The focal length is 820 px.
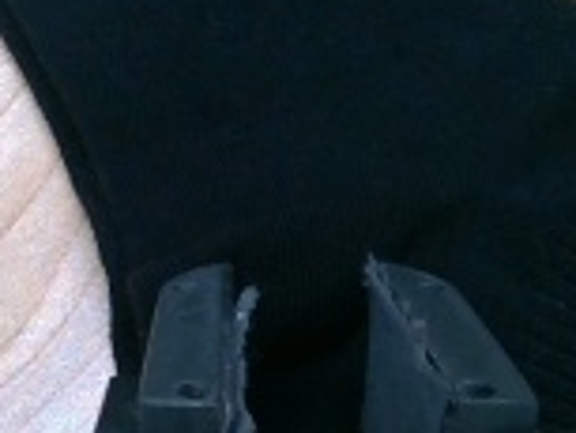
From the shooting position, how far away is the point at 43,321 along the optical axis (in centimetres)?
11.6

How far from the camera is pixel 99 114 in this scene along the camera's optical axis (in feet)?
0.399

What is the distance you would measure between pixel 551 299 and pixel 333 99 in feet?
0.146

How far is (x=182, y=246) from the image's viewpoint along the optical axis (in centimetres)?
10.3

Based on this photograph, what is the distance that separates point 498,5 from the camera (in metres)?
0.145

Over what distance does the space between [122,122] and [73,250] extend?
0.80 inches

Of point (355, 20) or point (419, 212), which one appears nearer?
point (419, 212)

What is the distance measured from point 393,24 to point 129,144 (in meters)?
0.050

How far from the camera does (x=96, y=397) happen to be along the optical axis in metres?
0.110

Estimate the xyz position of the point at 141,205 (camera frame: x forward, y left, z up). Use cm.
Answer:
(10.9, 2.0, 0.1)

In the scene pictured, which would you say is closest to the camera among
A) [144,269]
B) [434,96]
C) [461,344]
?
[461,344]

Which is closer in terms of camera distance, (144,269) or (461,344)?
(461,344)

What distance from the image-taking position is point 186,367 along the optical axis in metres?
0.076

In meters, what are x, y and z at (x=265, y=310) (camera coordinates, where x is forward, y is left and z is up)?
(0.099, 0.003, -0.012)

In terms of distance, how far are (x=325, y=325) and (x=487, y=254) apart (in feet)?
0.076

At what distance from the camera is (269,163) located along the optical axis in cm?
11.5

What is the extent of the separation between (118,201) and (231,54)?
34mm

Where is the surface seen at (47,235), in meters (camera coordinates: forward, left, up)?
(0.123, 0.037, -0.003)

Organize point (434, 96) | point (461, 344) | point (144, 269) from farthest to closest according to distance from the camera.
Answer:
point (434, 96), point (144, 269), point (461, 344)

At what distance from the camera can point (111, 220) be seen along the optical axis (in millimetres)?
113

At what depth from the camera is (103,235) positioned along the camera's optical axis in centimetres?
11.2

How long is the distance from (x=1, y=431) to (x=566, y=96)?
96mm

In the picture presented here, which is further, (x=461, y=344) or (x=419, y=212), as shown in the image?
(x=419, y=212)
